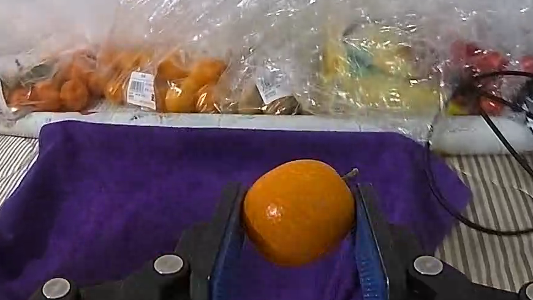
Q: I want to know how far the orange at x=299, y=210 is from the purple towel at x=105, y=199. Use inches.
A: ~10.7 inches
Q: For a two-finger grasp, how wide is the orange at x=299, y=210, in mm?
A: Looks like 32 millimetres.
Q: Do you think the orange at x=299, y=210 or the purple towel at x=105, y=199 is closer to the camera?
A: The nearer one is the orange.
